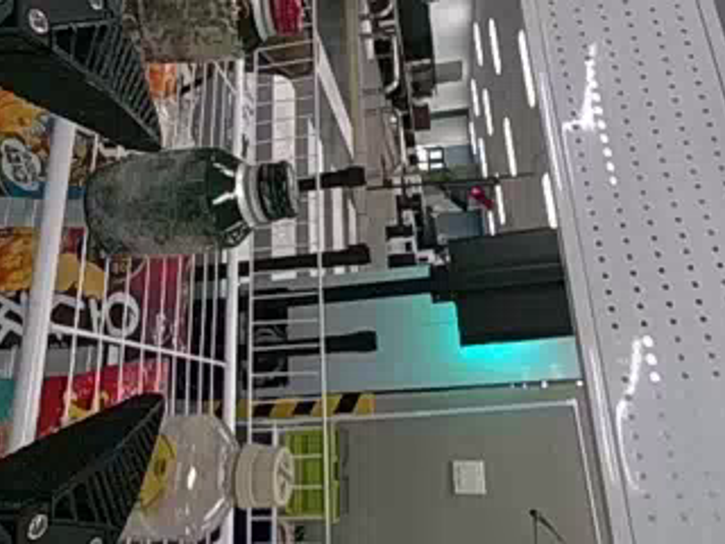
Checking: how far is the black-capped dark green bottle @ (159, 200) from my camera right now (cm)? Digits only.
30
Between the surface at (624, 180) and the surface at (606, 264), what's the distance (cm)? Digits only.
9
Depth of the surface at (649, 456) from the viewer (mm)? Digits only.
418
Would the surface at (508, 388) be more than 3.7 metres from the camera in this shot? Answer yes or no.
No.
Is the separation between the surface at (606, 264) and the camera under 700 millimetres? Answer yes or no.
Yes.
